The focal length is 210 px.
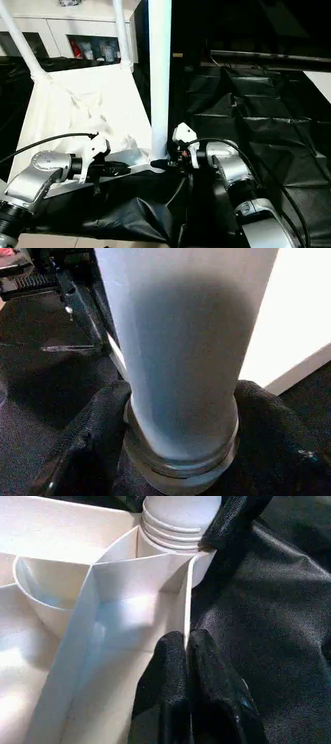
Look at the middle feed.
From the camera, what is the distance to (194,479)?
88 millimetres
